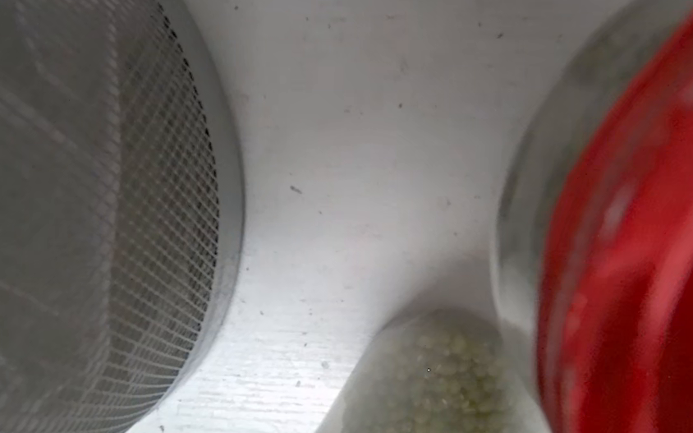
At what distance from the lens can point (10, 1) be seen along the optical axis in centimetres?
12.0

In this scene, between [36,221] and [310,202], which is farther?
[310,202]

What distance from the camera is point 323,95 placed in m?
0.180

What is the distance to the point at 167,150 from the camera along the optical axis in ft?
0.503

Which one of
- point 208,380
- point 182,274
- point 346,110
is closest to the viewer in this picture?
point 182,274

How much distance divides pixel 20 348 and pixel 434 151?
117 mm

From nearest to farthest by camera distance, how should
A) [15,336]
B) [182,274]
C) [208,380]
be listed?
[15,336]
[182,274]
[208,380]

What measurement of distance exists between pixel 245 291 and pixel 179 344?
3.2 cm

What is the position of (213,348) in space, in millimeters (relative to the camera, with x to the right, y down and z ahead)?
(-47, 45, 200)

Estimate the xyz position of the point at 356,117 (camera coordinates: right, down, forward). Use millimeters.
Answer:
(4, -27, 178)

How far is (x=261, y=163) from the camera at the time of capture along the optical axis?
0.188 meters

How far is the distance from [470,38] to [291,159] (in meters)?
0.064

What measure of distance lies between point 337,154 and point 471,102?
1.72 inches

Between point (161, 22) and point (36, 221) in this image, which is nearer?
point (36, 221)

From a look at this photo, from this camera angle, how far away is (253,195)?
0.190 metres

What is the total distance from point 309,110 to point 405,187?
37mm

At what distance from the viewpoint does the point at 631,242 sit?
1.42 inches

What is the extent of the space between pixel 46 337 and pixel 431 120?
11.4 centimetres

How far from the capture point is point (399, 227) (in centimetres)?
17.8

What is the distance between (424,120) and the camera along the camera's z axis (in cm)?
17.2

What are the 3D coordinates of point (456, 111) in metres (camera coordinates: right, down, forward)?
(0.034, -0.028, 0.169)

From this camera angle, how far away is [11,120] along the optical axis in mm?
112

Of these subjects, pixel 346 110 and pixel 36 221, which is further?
pixel 346 110
